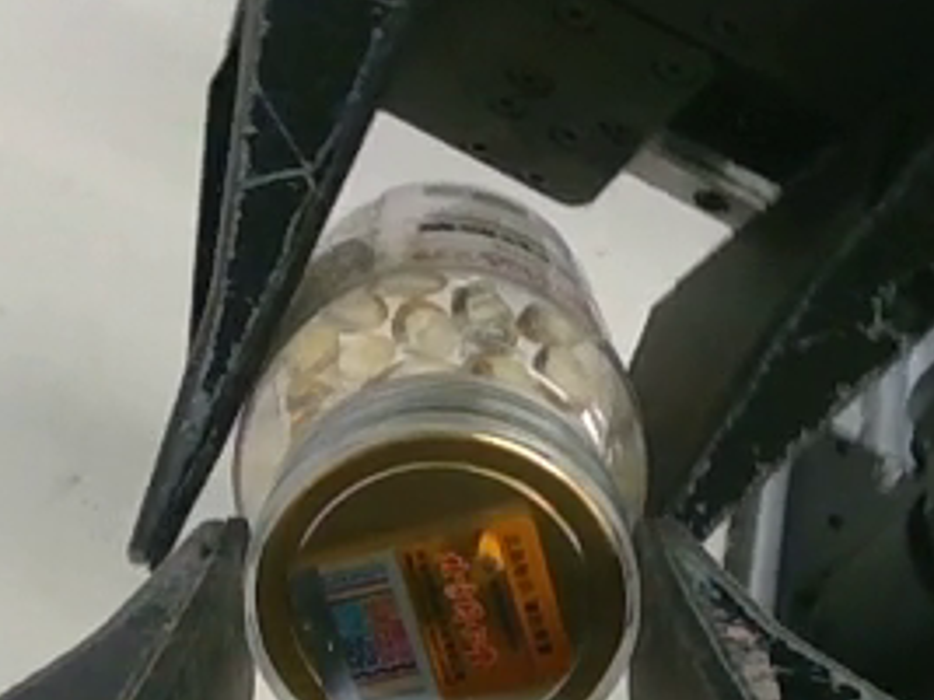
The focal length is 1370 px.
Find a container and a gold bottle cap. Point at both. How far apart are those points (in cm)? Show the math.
Container: pixel (439, 446), depth ≈ 13.1 cm
Gold bottle cap: pixel (439, 582), depth ≈ 13.5 cm
Difference in the image plane ≈ 1.4 cm
Depth difference = 13.5 − 13.1 = 0.4 cm
Straight-line distance = √(difference in the image plane² + depth difference²) = √(1.4² + 0.4²) = 1.5 cm
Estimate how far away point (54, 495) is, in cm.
38.5
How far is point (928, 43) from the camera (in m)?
0.16
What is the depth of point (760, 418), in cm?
16.4
